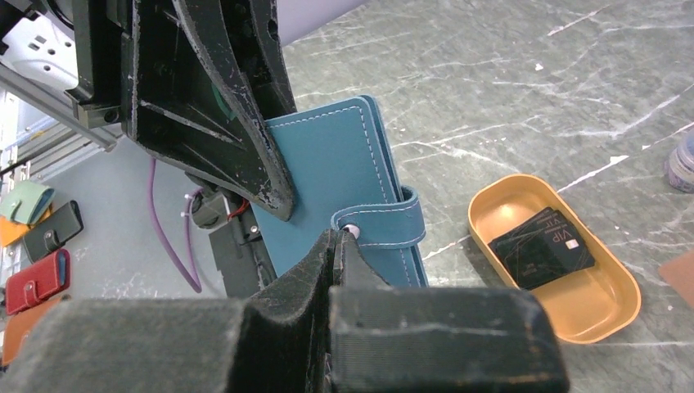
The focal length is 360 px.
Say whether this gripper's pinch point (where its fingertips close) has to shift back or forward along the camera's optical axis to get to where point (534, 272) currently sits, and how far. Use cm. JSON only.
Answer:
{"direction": "forward", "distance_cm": 23.7}

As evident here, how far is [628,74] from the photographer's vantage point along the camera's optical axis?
486mm

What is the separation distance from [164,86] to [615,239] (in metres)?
0.471

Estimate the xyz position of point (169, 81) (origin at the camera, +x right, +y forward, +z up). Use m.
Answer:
(-0.080, 0.153, 0.049)

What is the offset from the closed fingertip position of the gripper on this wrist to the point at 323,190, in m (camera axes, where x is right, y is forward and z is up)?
(-0.007, 0.003, 0.021)

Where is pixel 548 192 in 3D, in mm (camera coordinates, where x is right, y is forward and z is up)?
(228, 412, 2)

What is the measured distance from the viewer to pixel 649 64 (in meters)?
0.484

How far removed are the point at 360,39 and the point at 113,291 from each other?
0.600 metres

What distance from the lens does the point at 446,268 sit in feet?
1.451

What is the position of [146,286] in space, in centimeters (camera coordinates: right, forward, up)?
(-32.2, 54.8, -14.3)

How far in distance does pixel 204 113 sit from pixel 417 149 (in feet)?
1.323

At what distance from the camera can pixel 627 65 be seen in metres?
0.492

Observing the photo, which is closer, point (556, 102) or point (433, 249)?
point (433, 249)

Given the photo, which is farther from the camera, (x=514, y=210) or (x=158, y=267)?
(x=158, y=267)

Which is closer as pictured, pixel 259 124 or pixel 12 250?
pixel 259 124

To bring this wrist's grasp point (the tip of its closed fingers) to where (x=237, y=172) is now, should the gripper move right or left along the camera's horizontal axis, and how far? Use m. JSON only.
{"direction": "left", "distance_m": 0.047}

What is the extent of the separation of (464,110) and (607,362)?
1.172 feet

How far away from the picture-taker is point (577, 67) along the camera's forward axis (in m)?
0.511

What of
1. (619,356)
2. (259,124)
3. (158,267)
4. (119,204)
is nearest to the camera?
(259,124)

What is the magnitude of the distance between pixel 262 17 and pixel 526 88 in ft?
1.568

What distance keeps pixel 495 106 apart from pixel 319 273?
0.501 metres

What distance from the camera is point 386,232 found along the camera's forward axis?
148 millimetres

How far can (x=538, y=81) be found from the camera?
519 millimetres

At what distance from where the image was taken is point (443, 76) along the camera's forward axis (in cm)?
56.9

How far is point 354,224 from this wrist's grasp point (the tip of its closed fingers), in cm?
0.9

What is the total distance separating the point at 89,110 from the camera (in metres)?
0.147

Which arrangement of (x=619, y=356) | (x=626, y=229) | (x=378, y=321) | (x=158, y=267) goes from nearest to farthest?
(x=378, y=321)
(x=619, y=356)
(x=626, y=229)
(x=158, y=267)
